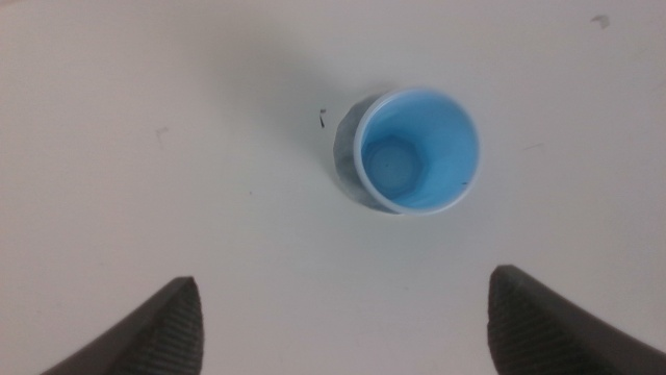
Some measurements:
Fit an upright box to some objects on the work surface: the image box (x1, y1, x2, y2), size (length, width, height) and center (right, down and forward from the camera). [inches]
blue plastic cup: [353, 89, 480, 215], [2.9, 2.6, 2.4], [2.0, -0.8, 12.4] in

